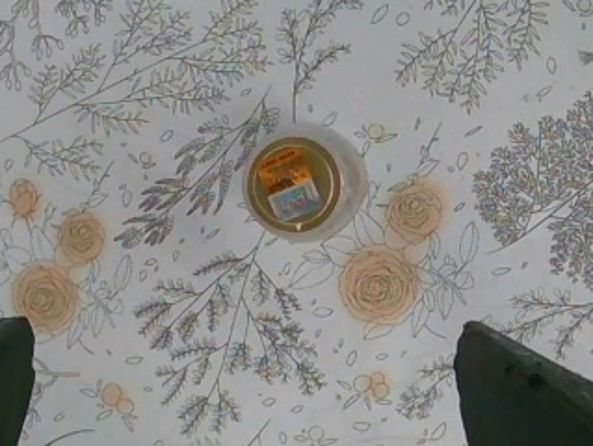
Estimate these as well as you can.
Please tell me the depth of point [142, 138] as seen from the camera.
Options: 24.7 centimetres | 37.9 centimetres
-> 37.9 centimetres
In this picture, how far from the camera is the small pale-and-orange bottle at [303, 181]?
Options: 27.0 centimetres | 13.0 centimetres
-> 27.0 centimetres
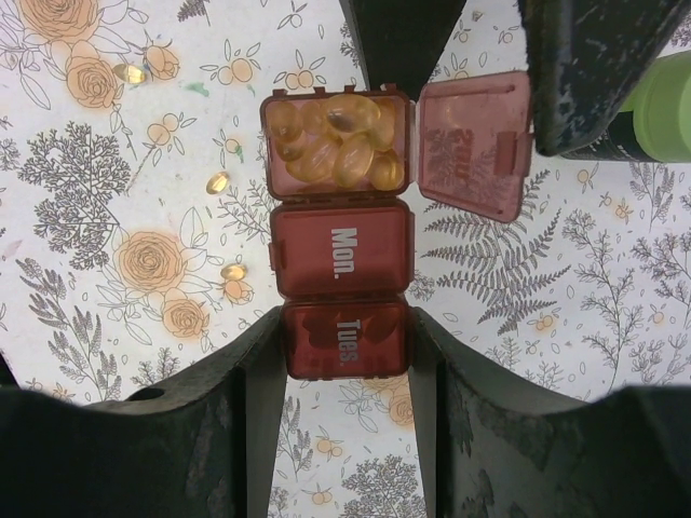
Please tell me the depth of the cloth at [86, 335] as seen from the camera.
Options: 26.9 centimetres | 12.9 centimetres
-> 26.9 centimetres
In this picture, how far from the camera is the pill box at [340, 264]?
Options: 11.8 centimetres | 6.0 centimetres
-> 11.8 centimetres
